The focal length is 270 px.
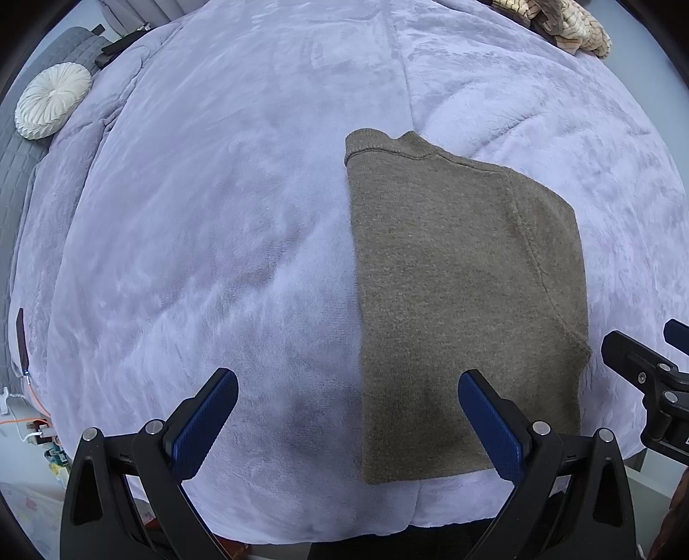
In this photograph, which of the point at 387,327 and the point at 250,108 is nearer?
the point at 387,327

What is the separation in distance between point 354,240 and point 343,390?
129mm

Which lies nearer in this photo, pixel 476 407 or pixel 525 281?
pixel 476 407

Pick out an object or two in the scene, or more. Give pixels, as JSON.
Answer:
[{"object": "plush toy", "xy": [555, 21]}, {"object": "round cushion", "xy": [51, 101]}]

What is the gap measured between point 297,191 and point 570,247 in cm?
29.3

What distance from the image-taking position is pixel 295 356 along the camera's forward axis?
227mm

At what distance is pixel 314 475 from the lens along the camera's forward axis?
20.9 centimetres

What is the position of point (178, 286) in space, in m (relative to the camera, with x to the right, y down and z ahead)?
(-0.180, -0.008, 0.244)

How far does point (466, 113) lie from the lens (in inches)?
9.96

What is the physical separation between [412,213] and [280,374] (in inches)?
7.22

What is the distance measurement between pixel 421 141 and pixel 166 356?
35.0 cm

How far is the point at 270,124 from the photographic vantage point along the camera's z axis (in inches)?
10.51

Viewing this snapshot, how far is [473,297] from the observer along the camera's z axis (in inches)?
7.90

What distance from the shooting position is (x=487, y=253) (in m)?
0.21

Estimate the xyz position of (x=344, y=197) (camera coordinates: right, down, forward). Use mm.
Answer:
(-1, -93, 247)

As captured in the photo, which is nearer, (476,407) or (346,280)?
(476,407)

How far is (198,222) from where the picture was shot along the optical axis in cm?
25.3

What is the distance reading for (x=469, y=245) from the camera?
0.683 feet
